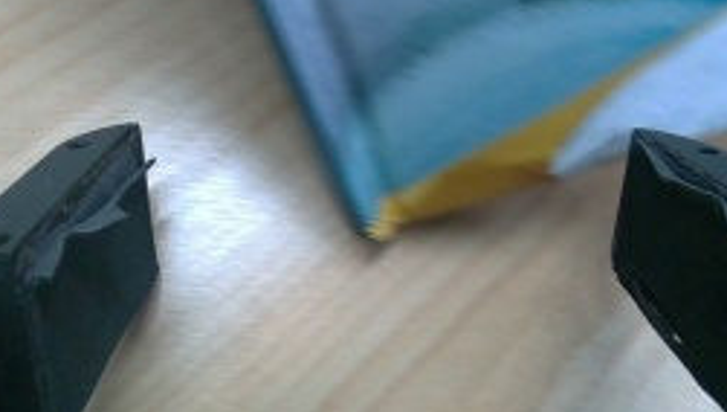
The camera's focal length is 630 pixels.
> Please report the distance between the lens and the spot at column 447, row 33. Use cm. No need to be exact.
10 cm
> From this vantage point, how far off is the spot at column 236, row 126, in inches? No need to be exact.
4 in
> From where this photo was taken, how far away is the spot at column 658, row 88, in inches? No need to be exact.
4 in
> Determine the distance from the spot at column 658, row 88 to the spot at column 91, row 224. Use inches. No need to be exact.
4 in
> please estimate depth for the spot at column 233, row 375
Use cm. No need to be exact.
10 cm
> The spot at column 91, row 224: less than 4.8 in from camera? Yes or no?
Yes
